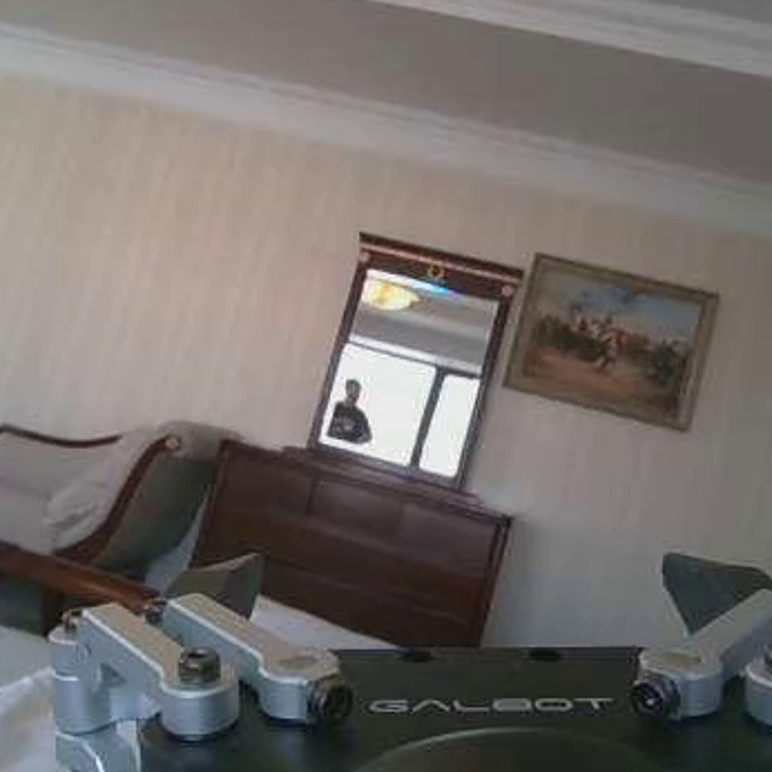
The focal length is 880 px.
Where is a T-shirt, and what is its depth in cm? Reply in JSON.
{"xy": [351, 425], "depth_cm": 383.5}
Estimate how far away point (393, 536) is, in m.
3.322
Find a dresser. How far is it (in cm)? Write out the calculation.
Position in the image: (391, 558)
Opposite edges: (207, 505), (495, 586)
Size in pixels = sqrt((495 - 207)^2 + (586 - 505)^2) = 299 px
Physical size ≈ 114.6 cm
Distance = focal length * physical size / size in pixels = 880 * 114.6 / 299 = 337.3 cm
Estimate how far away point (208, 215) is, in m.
4.069
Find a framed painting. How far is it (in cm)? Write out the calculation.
Position in the image: (614, 342)
Opposite edges: (520, 320), (703, 362)
Size in pixels = sqrt((703 - 520)^2 + (362 - 320)^2) = 188 px
Physical size ≈ 79.3 cm
Distance = focal length * physical size / size in pixels = 880 * 79.3 / 188 = 371.2 cm
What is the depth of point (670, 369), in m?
3.736
